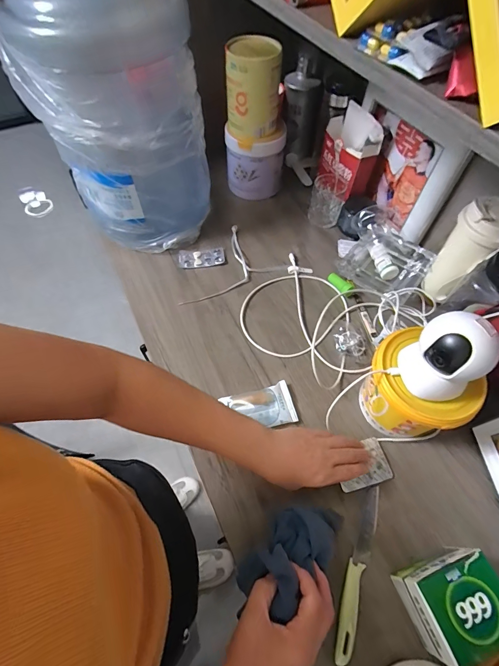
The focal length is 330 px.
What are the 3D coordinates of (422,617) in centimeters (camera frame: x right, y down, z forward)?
(18.5, 30.4, 35.7)

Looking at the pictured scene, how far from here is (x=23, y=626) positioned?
0.595 ft

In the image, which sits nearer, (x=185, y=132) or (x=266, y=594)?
(x=266, y=594)

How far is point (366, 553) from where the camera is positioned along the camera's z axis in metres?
0.430

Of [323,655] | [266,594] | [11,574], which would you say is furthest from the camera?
[323,655]

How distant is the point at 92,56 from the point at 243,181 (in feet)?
1.248

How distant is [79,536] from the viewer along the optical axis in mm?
254

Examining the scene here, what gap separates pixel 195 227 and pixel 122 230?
0.475 feet

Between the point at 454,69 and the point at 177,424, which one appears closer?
the point at 454,69

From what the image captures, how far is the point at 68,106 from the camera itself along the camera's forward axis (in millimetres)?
467

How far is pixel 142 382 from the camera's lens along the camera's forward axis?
1.135 feet

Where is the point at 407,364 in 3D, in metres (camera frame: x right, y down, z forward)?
(0.198, 0.039, 0.419)

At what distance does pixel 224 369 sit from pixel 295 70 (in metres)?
0.701

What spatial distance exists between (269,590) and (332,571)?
0.111 m

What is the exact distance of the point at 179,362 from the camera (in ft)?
1.869

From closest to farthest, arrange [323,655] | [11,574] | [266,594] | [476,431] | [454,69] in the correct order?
1. [11,574]
2. [454,69]
3. [266,594]
4. [323,655]
5. [476,431]

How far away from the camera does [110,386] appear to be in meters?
0.321

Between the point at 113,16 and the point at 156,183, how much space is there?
0.700ft

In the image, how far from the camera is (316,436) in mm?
430

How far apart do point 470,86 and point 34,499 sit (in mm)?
425

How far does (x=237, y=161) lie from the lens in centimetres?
71.9

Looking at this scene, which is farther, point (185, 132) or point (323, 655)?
point (185, 132)

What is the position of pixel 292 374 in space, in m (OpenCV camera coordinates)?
(0.071, 0.069, 0.555)
